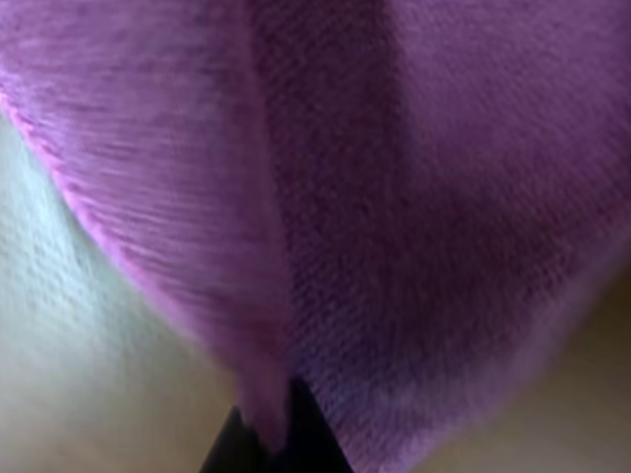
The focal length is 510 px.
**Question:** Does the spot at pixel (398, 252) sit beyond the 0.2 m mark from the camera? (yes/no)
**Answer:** no

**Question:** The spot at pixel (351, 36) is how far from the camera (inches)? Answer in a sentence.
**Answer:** The z-distance from the camera to the spot at pixel (351, 36) is 3.6 in.

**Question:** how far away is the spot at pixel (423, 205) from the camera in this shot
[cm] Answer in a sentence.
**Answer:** The spot at pixel (423, 205) lies at roughly 10.3 cm from the camera.

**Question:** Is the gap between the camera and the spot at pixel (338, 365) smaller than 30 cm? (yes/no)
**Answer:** yes

